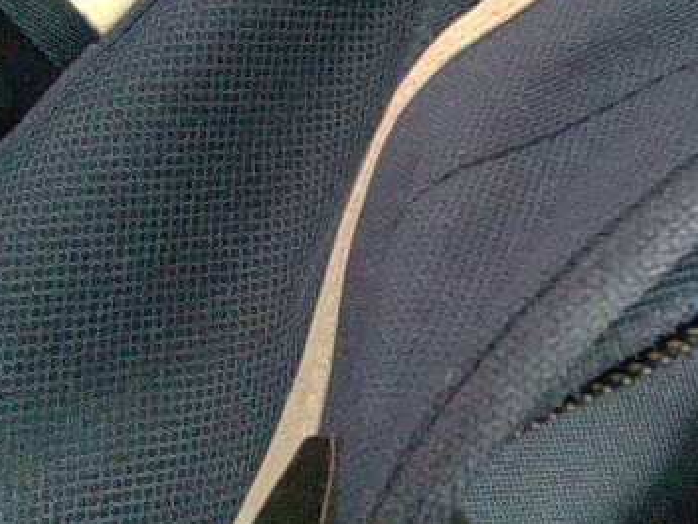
Which is nearer in depth, the spot at <291, 236> or the spot at <617, 16>?
Answer: The spot at <617, 16>.
The spot at <617, 283> to the spot at <145, 38>, how far? Report lengths in m.
Answer: About 0.104 meters.
What's the z-distance of the spot at <145, 38> from the camera? Report lengths in m.
Answer: About 0.143 meters.
What's the z-distance of the spot at <570, 196> from the camera? Report lengths in m.
Answer: About 0.084 meters.
how about the spot at <295, 489>, is it farther than 0.05 meters from the camera
(Y/N)
Answer: Y.
Which object, the spot at <617, 283> or the spot at <188, 222>, has more distance to the camera?
Answer: The spot at <188, 222>.
